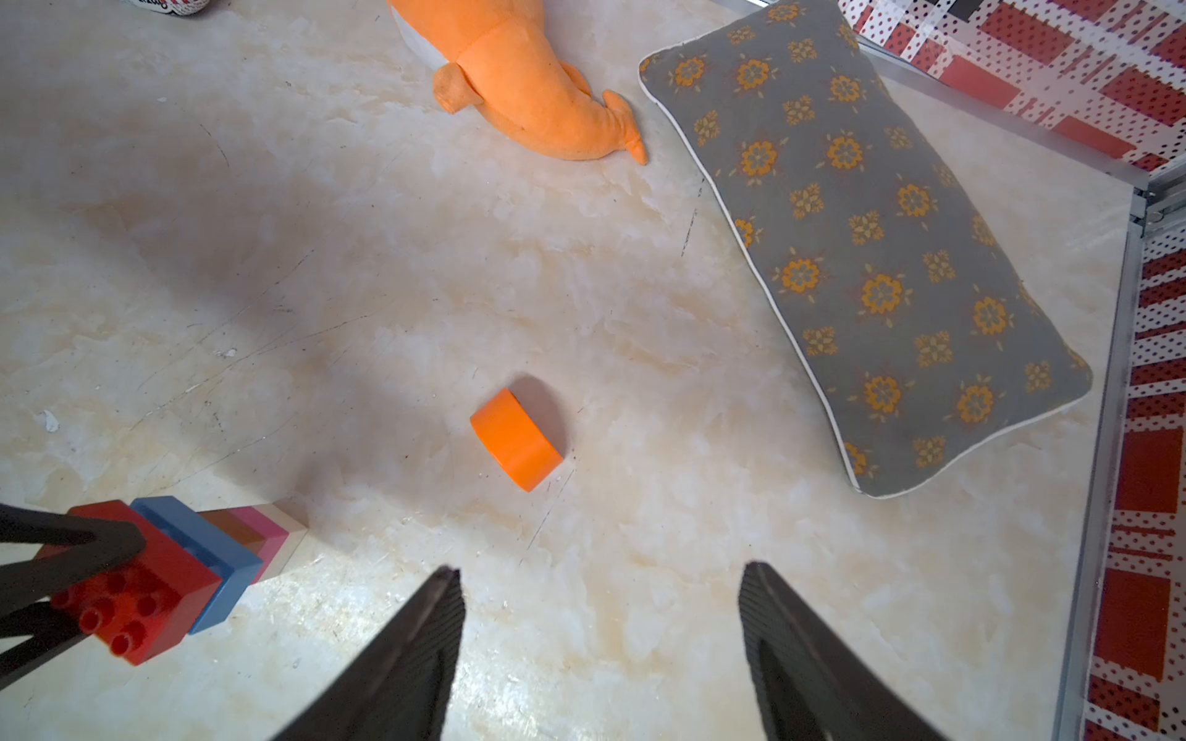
Looking through the camera, the orange plush whale is about 29.5 cm away.
Looking through the camera, the grey flowered cushion is about 26.9 cm away.
Looking through the camera, the orange cap is about 26.2 cm away.
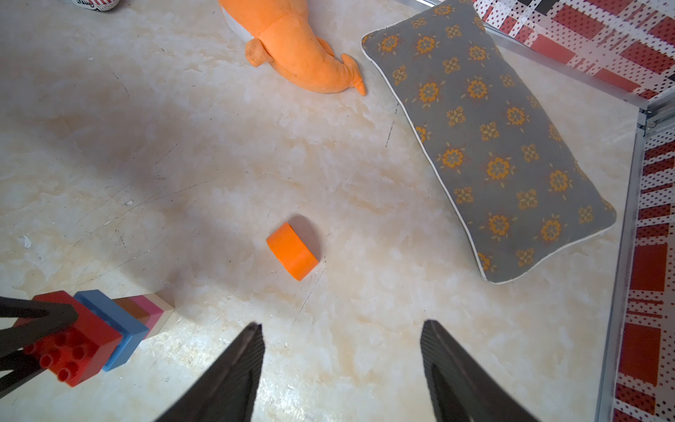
Looking through the camera, the orange cap is about 26.4 cm away.
Looking through the camera, the orange plush whale is about 29.6 cm away.
Looking through the camera, the grey flowered cushion is about 27.2 cm away.
